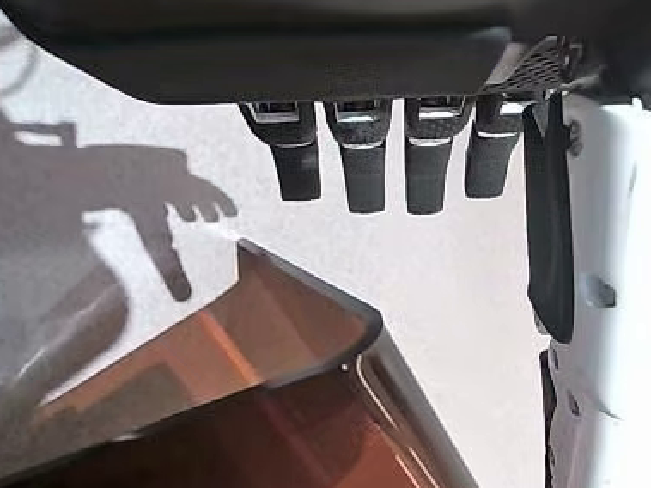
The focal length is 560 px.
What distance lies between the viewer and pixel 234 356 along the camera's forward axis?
1.994 feet

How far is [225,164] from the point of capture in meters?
0.592

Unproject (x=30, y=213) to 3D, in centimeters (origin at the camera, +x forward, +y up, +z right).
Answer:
(51.6, 2.6, -25.3)

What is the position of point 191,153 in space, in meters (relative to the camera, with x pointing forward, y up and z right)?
(0.575, 0.090, -0.132)

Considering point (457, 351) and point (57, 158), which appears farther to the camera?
point (457, 351)

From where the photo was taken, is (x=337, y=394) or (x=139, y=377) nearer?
(x=337, y=394)

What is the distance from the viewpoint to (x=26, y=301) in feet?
1.699

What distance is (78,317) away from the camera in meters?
0.538

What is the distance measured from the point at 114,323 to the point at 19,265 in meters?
0.093

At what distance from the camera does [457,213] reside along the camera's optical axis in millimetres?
726

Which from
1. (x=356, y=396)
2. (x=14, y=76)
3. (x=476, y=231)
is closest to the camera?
(x=356, y=396)

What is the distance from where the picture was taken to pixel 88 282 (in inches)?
21.26

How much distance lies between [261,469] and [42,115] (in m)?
0.372

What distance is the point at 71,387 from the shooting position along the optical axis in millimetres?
538

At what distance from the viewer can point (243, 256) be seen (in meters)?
0.606

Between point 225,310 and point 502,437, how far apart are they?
1.520 ft

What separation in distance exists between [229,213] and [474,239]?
0.337m

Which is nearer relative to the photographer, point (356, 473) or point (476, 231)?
point (356, 473)

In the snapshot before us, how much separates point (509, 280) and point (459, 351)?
0.426ft

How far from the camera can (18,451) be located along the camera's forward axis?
20.55 inches

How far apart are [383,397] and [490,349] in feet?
1.772

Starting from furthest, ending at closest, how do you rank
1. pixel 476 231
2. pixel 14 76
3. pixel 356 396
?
pixel 476 231
pixel 14 76
pixel 356 396

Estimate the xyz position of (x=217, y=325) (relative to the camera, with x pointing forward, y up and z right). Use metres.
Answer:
(0.598, -0.086, -0.112)
